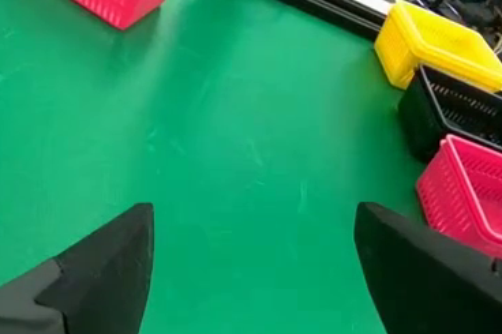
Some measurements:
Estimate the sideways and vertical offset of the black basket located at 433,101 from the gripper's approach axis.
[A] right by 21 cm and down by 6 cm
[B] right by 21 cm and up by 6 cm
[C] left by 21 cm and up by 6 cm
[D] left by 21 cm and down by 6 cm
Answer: [A] right by 21 cm and down by 6 cm
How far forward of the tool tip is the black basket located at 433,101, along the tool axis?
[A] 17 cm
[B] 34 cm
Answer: [B] 34 cm
